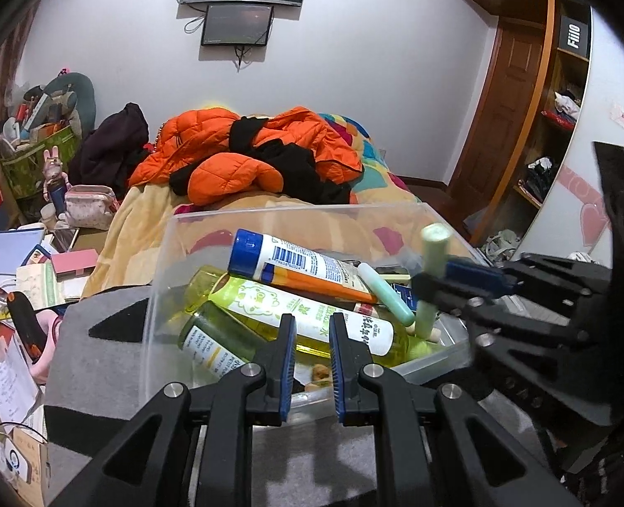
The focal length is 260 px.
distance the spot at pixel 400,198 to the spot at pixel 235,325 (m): 0.67
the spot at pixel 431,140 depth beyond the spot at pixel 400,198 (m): 1.28
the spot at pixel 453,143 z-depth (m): 2.06
